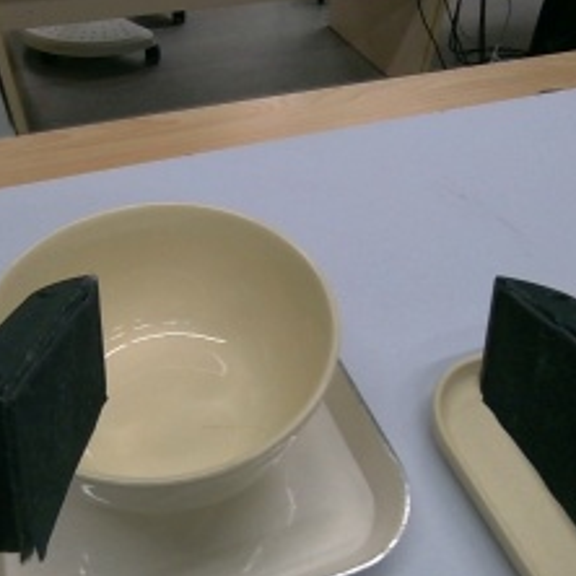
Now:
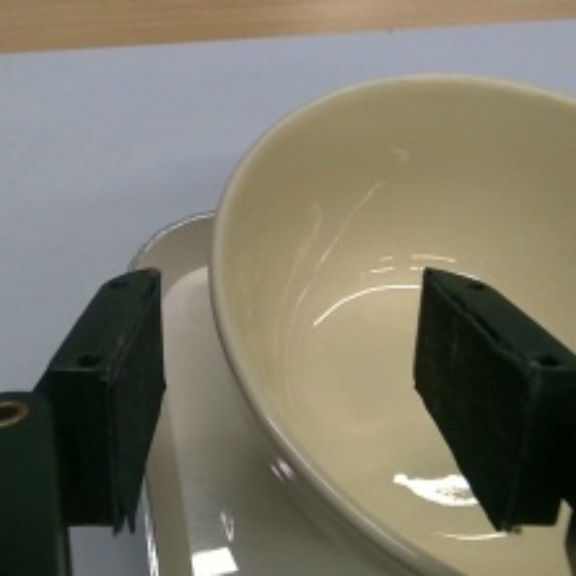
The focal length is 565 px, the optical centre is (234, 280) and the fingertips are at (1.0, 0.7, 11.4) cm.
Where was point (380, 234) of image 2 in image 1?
[133, 303]
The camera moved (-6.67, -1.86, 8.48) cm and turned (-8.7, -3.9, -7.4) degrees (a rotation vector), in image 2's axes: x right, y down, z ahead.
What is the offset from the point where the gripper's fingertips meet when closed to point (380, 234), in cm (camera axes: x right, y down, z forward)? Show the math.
Same point in image 1: (133, 303)
Lens distortion: small
Without the rotation = (133, 303) rotated by (8.7, 3.9, 7.4) degrees = (175, 207)
Disparity in x = 175 - 380 = -205 px
Pixels from centre = 175 - 234 = -59 px
Depth = (focal length × move right - pixels from centre × move ahead) / disparity = (565 × (-6.67) - (-59) × 8.48) / (-205) = (-3768.55 - (-500.32)) / (-205) = -3268.23 / (-205) = 15.9 cm
Right of the camera = (x - centre x) × depth / focal length = (380 - 234) × 15.9 / 565 = 4.1 cm
Down from the camera = (y - centre y) × depth / focal length = (234 - 280) × 15.9 / 565 = -1.3 cm
From the fingertips = (right, down, depth) - fingertips = (4.1, -1.3, 15.9) - (1.0, 0.7, 11.4) = (3.1, -2.0, 4.5) cm
If I closed now, would that point be between the fingertips? no
